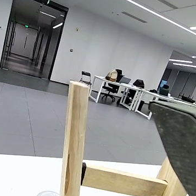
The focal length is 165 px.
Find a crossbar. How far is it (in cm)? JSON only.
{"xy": [123, 180], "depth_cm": 21.5}
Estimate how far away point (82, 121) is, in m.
0.16
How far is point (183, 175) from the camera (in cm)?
7.6
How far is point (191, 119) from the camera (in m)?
0.07
